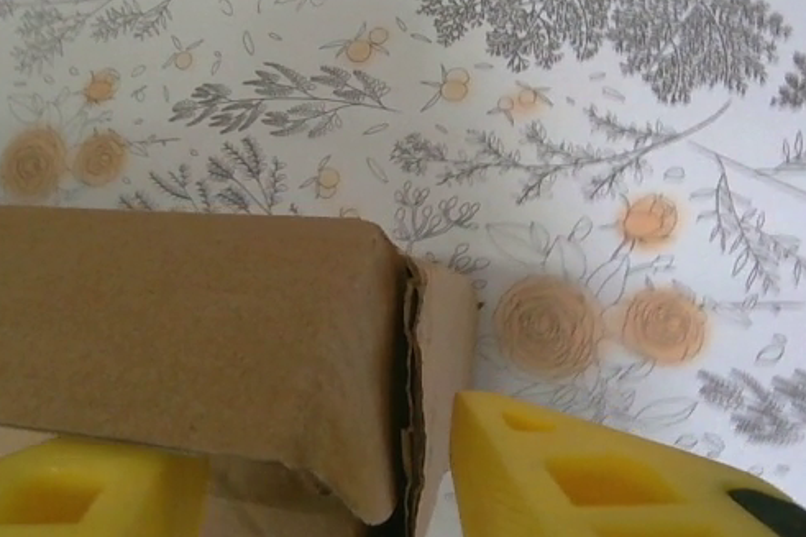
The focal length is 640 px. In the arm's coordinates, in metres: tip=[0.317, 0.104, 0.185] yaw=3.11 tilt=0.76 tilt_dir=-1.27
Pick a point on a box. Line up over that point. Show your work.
Box: at (281, 347)
Spot straight below the gripper: (329, 426)
Gap right in the image ≈ 0.001 m
Gap up in the image ≈ 0.011 m
Image right, in the arm's axes = (cos(yaw), sin(yaw)) = (cos(3.11), sin(3.11)) = (-1.000, 0.032)
Image up, in the arm's axes = (-sin(yaw), cos(yaw)) = (-0.032, -1.000)
Move = gap right × image right + gap up × image up = 0.001 × (-1.000, 0.032) + 0.011 × (-0.032, -1.000) = (-0.001, -0.011) m
Target = tip + move = (0.317, 0.104) + (-0.001, -0.011) = (0.316, 0.093) m
Distance to move = √((-0.001)² + (-0.011)²) = 0.011 m
Lined up already (within 0.02 m)? 0.011 < 0.02, so yes
